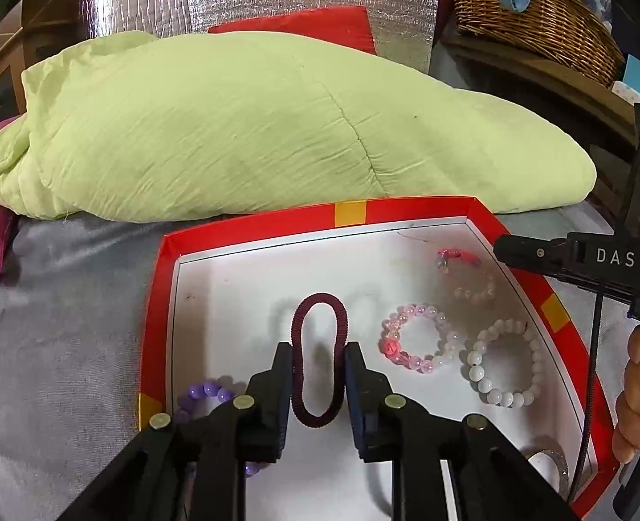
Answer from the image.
Work out how far the point at (221, 77) is from the camera's viewpoint. Tell me briefly.
Approximately 6.0 inches.

Let me know the depth of the point at (185, 64). Tell me briefly.
Maybe 5.7 inches.

Tell me the distance between the camera and the point at (97, 160). Tell me briefly.
Depth: 5.6 inches.

The point at (328, 126) or the point at (241, 338): which one is farther away from the camera? Answer in a sentence.
The point at (328, 126) is further.

